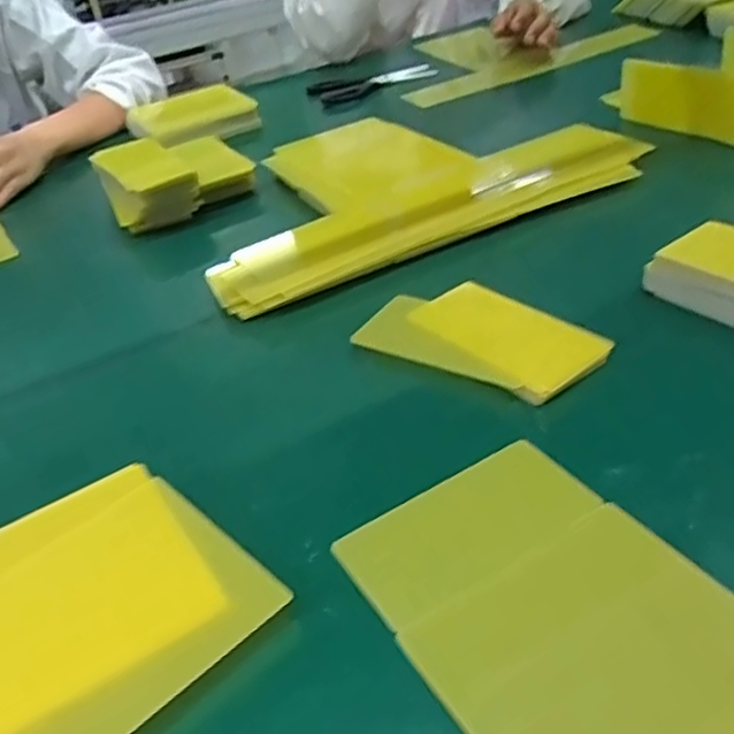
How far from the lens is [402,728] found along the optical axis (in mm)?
318

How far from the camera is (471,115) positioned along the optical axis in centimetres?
114.1

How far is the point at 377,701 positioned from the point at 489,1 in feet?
4.27

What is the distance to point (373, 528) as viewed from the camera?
44.8 cm

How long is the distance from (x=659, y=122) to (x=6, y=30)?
872mm

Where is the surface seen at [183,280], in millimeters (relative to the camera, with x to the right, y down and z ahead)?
(-177, -84, 719)

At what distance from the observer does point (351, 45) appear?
1166mm

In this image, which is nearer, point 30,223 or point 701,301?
point 701,301

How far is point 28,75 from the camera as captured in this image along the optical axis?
1.08 m

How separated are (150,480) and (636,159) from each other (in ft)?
1.83

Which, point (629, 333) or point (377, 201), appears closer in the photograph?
point (629, 333)

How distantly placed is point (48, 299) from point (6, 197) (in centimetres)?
23.0

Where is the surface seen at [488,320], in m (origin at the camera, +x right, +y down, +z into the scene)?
(0.089, -0.034, 0.542)

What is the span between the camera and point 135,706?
33.7 cm

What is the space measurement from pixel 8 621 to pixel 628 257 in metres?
0.54

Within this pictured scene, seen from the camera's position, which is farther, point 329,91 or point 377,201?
point 329,91

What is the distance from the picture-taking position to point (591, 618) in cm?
39.8

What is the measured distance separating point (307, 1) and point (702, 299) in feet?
2.70

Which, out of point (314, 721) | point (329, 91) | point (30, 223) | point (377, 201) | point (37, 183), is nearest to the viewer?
point (314, 721)

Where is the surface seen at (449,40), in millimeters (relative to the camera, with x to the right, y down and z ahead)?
(146, -578, 1317)

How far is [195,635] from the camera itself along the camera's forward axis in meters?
0.36

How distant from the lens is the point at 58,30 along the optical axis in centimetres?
104.3

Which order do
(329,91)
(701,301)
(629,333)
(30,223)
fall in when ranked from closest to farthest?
(701,301) → (629,333) → (30,223) → (329,91)
